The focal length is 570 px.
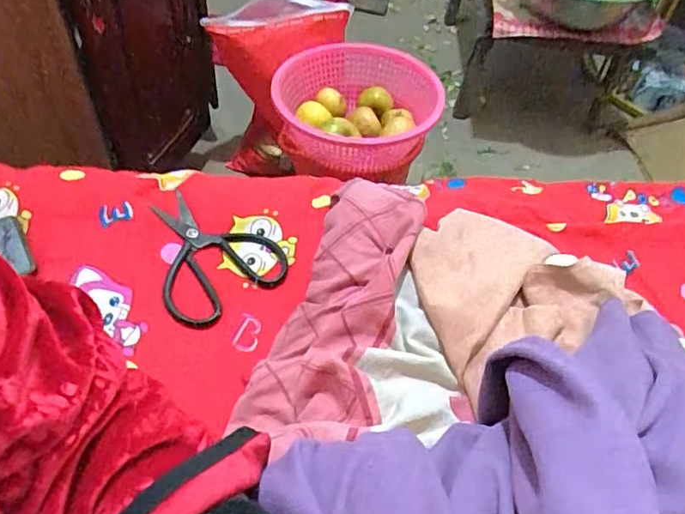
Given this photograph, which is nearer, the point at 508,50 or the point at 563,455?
the point at 563,455

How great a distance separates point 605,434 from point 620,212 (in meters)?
0.455

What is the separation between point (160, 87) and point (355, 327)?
0.962 m

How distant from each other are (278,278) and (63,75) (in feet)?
2.175

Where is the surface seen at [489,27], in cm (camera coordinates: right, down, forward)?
(34.8, -53.9, 136.4)

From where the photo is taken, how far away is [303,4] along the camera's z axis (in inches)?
46.53

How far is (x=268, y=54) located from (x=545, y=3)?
620mm

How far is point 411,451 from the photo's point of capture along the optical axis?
1.048ft

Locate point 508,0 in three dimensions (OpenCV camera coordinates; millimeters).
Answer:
(395, -607, 1374)

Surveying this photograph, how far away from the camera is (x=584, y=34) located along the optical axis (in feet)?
4.506

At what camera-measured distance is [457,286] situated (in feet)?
1.640

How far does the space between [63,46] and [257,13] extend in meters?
0.424

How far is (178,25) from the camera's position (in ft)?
3.777

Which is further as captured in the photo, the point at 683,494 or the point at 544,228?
the point at 544,228

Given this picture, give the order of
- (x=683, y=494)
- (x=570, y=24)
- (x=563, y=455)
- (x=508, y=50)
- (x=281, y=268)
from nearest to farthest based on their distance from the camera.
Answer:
(x=563, y=455), (x=683, y=494), (x=281, y=268), (x=570, y=24), (x=508, y=50)

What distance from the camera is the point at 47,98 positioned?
3.353 feet

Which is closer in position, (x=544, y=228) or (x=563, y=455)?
(x=563, y=455)

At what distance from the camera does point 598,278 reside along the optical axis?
0.482 metres

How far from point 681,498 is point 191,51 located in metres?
1.180

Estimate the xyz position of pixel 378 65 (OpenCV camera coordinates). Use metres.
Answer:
(0.068, -0.359, 1.090)

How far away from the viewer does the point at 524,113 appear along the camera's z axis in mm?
1769

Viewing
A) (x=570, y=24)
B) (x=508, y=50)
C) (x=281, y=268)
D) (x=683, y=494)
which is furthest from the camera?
(x=508, y=50)

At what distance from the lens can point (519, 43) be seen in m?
1.434
